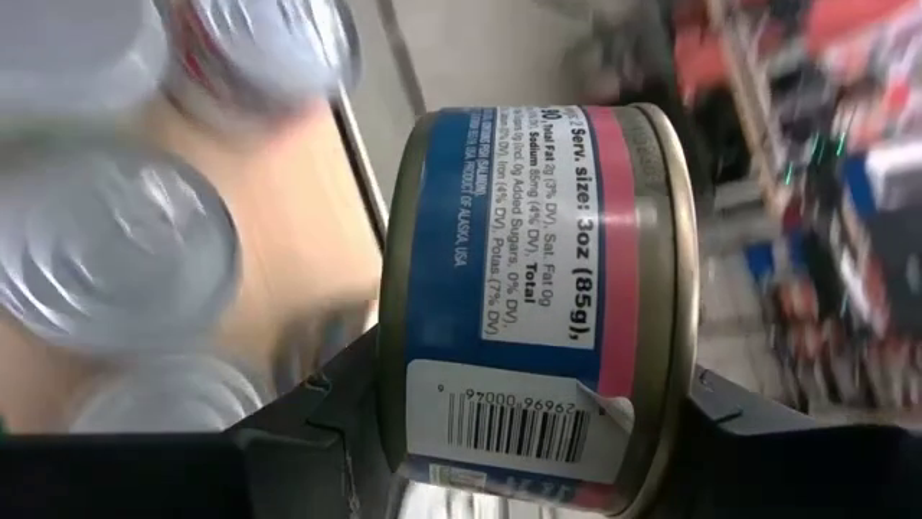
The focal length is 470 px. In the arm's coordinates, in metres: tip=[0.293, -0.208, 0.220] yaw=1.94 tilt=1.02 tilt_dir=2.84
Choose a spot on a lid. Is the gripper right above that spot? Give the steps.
Lid: at (120, 247)
Going straight down, the gripper lands at: (244, 384)
Gap right in the image ≈ -0.058 m
Gap up in the image ≈ 0.047 m
Image right, in the arm's axes = (cos(yaw), sin(yaw)) = (cos(1.94), sin(1.94)) = (-0.361, 0.933)
Image up, in the arm's axes = (-sin(yaw), cos(yaw)) = (-0.933, -0.361)
Move = gap right × image right + gap up × image up = -0.058 × (-0.361, 0.933) + 0.047 × (-0.933, -0.361) = (-0.023, -0.071) m
Goal = tip + move = (0.293, -0.208) + (-0.023, -0.071) = (0.270, -0.279) m
Length of the move = √((-0.023)² + (-0.071)²) = 0.075 m
Lined up (within 0.02 m)? 0.075 ≥ 0.02, so no
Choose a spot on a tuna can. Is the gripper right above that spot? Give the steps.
Tuna can: at (542, 254)
Going straight down, the gripper lands at: (244, 384)
Gap right in the image ≈ -0.028 m, after correcting for the viewing angle (in raw pixels, the point is right of the landing spot)
Gap up in the image ≈ 0.003 m
Image right, in the arm's axes = (cos(yaw), sin(yaw)) = (cos(1.94), sin(1.94)) = (-0.361, 0.933)
Image up, in the arm's axes = (-sin(yaw), cos(yaw)) = (-0.933, -0.361)
Move = gap right × image right + gap up × image up = -0.028 × (-0.361, 0.933) + 0.003 × (-0.933, -0.361) = (0.007, -0.027) m
Goal = tip + move = (0.293, -0.208) + (0.007, -0.027) = (0.300, -0.235) m
Length of the move = √(0.007² + (-0.027)²) = 0.028 m
Lined up (within 0.02 m)? 0.028 ≥ 0.02, so no
